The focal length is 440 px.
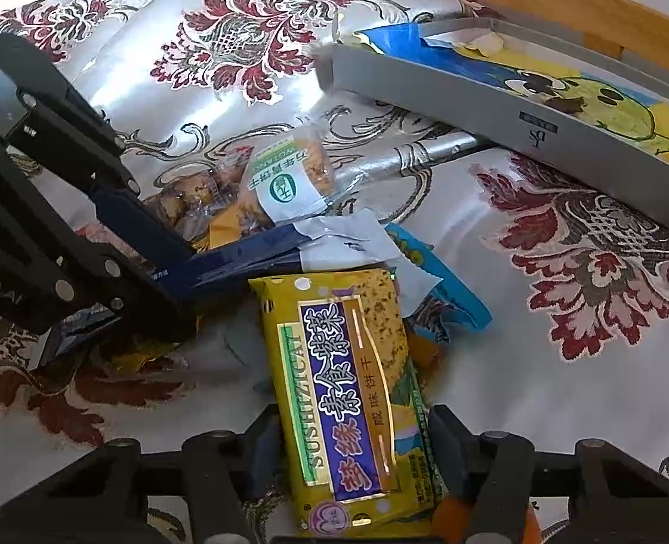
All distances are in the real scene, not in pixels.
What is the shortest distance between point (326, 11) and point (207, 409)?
349 mm

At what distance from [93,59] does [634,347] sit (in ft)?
1.330

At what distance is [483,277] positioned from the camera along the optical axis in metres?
0.198

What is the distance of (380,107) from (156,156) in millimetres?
166

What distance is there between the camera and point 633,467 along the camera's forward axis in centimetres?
6.5

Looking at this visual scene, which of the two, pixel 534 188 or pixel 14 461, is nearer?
pixel 14 461

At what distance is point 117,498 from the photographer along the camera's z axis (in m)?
0.062

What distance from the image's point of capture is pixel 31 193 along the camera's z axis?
4.36 inches

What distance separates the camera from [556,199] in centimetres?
21.2

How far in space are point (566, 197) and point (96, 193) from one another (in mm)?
225

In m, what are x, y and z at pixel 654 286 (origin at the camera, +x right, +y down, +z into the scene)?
(0.140, 0.003, 0.159)

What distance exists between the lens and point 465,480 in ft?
0.294

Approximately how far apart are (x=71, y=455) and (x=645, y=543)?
15.4cm

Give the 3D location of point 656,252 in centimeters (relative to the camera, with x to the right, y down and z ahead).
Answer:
(15.3, -1.3, 17.4)

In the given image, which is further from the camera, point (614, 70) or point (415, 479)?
point (614, 70)

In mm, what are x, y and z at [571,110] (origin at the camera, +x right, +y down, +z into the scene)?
(171, -122, 279)

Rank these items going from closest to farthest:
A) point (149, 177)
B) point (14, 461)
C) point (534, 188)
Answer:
point (14, 461) → point (534, 188) → point (149, 177)

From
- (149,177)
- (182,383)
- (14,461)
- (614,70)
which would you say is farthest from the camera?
(614,70)

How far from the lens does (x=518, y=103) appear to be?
21.8 centimetres

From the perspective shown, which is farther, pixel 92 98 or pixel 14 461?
pixel 92 98

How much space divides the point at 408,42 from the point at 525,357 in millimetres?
294

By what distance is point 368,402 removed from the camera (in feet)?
0.480

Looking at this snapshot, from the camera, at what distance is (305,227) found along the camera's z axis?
0.192 metres
